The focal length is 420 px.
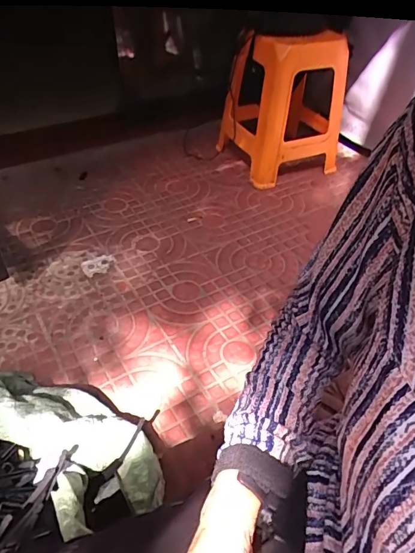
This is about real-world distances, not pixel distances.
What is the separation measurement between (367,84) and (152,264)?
4.004 ft

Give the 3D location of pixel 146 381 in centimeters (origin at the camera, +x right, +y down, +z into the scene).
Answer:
(-14.4, 24.6, 97.8)

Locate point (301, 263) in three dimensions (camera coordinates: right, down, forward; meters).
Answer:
(0.309, -0.044, 1.366)

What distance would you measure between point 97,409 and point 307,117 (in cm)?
200.0

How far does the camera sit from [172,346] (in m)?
1.06

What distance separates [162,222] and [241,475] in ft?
4.30

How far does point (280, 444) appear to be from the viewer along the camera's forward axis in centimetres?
32.7

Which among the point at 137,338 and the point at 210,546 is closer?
the point at 210,546

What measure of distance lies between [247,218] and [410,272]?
138.3 cm

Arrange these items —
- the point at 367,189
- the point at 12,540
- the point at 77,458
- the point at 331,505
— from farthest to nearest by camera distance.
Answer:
the point at 77,458 > the point at 12,540 > the point at 331,505 > the point at 367,189

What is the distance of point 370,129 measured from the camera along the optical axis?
1859 mm

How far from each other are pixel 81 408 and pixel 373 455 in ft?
2.41

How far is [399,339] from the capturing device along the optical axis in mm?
216

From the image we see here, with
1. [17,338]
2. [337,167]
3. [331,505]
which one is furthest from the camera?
[337,167]

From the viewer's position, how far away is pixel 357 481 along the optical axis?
0.805ft

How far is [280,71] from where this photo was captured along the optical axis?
1.56 meters

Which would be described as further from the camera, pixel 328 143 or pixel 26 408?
pixel 328 143

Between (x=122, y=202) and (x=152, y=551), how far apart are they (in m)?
1.41

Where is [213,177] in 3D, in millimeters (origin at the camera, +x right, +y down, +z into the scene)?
(28, -439, 1851)

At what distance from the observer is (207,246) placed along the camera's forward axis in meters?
1.42

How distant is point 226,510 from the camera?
0.30 m

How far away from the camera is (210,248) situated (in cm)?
141.0

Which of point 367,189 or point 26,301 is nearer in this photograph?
point 367,189
